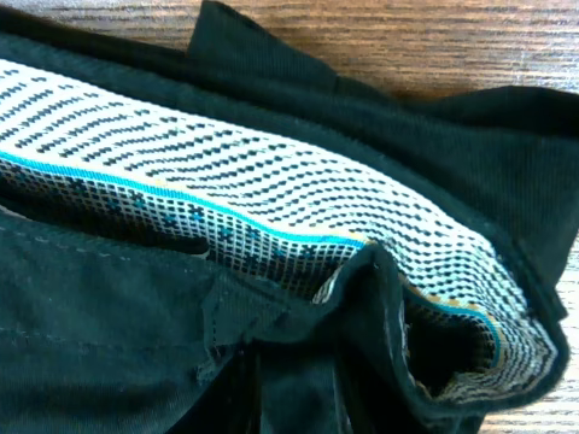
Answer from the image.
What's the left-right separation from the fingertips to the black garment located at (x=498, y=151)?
Probably 1.6 in right.
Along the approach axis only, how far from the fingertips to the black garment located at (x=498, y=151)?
About 0.3 in.
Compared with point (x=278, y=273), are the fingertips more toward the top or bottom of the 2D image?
The fingertips are closer to the bottom edge than point (x=278, y=273).
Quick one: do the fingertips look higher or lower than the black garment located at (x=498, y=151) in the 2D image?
In the 2D image, the fingertips appear lower than the black garment located at (x=498, y=151).
